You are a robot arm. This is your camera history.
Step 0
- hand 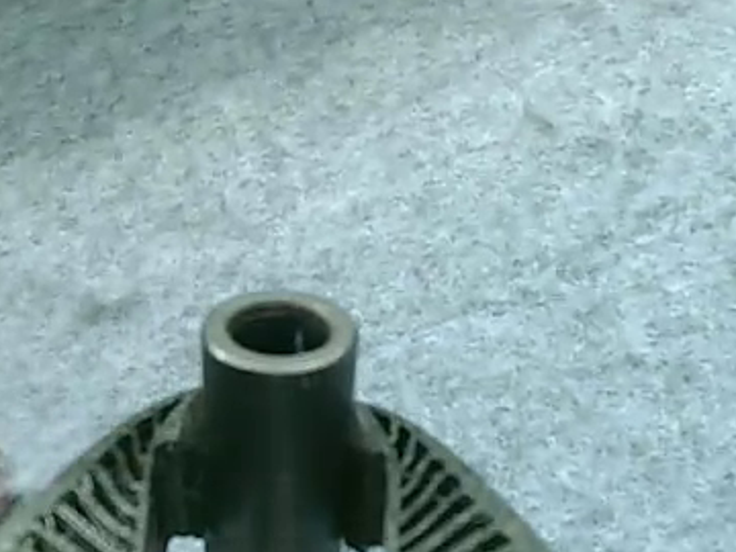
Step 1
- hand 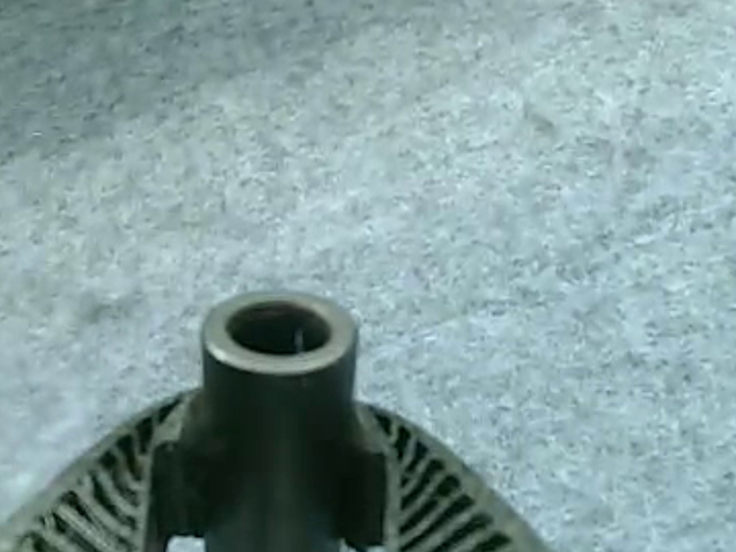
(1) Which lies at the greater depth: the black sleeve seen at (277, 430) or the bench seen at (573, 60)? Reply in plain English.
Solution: Looks like the bench.
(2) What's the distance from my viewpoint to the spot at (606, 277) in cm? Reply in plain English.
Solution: Around 22.7 centimeters.
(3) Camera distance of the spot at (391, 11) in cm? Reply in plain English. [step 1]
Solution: About 29.6 centimeters from the camera.
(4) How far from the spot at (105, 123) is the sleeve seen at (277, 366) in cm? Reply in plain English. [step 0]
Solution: I get 20.3 centimeters.
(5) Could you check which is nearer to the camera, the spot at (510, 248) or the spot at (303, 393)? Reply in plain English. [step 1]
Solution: the spot at (303, 393)
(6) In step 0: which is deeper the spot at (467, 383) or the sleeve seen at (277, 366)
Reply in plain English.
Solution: the spot at (467, 383)
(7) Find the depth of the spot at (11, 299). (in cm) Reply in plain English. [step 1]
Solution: Its depth is about 24.1 centimeters.
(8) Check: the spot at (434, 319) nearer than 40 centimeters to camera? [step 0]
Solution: yes
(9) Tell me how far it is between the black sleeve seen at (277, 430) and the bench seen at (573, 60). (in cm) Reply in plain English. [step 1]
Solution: I'd say 20.4 centimeters.
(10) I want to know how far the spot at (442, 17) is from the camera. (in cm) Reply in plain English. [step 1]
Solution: It's roughly 29.2 centimeters from the lens.
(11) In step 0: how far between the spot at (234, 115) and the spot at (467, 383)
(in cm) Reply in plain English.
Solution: That's roughly 11.4 centimeters.
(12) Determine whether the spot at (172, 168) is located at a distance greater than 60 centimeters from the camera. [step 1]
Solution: no
